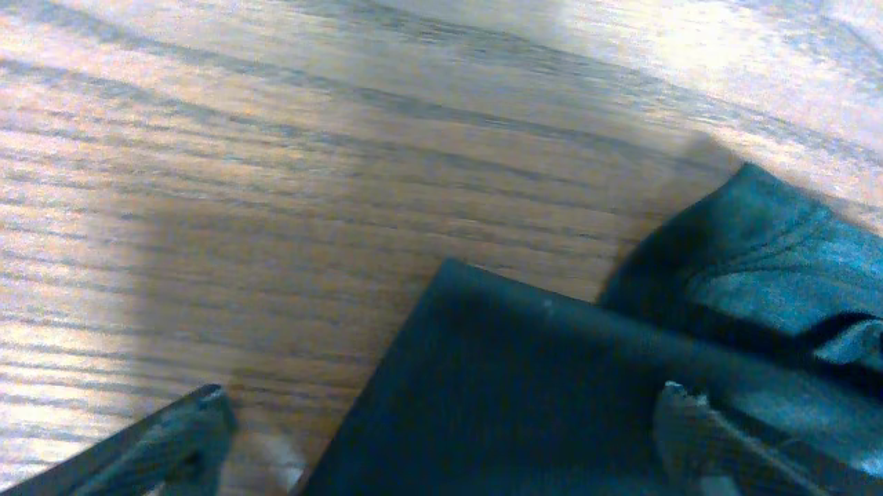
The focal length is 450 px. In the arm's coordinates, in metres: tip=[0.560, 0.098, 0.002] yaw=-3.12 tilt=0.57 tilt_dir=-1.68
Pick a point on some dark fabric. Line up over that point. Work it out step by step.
Dark fabric: at (552, 401)
Where the gripper would land: (437, 395)
Offset right in the image ≈ 0.028 m
Offset up in the image ≈ -0.002 m
Image right, in the arm's axes = (cos(yaw), sin(yaw)) = (cos(-3.12), sin(-3.12)) = (-1.000, -0.022)
Image up, in the arm's axes = (-sin(yaw), cos(yaw)) = (0.022, -1.000)
Move = offset right · image right + offset up · image up = 0.028 · (-1.000, -0.022) + (-0.002) · (0.022, -1.000) = (-0.028, 0.001) m
Goal = tip + move = (0.560, 0.098) + (-0.028, 0.001) = (0.532, 0.099) m
Length of the move = √((-0.028)² + 0.001²) = 0.028 m
Lined up already (within 0.02 m)? 0.028 ≥ 0.02, so no
